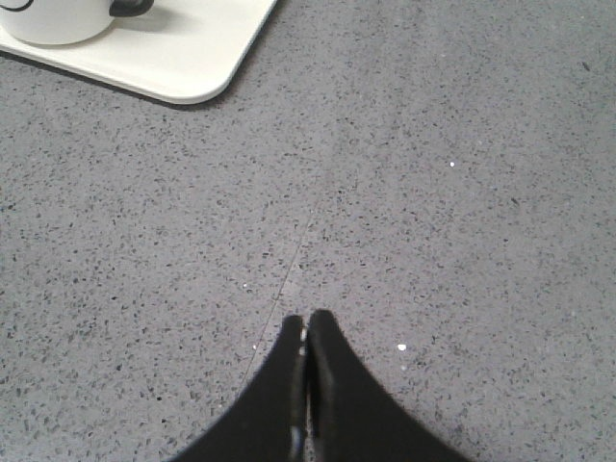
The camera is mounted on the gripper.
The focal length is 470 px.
Operator: How far into the scene is point (273, 55), counting from the camera?
Robot: The estimated depth of point (273, 55) from the camera is 37cm.
Operator: How far into the scene is point (523, 302), counting from the camera?
Robot: The estimated depth of point (523, 302) from the camera is 28cm.
Operator: How far into the scene is point (451, 274), counting from the camera?
Robot: The estimated depth of point (451, 274) from the camera is 28cm.
Operator: How far into the scene is point (373, 72), counting from the camera?
Robot: The estimated depth of point (373, 72) from the camera is 37cm.
Operator: How far into the scene is point (361, 182), counting from the camera?
Robot: The estimated depth of point (361, 182) from the camera is 31cm.
Operator: How far into the scene is point (551, 145), counting from the camera?
Robot: The estimated depth of point (551, 145) from the camera is 35cm.
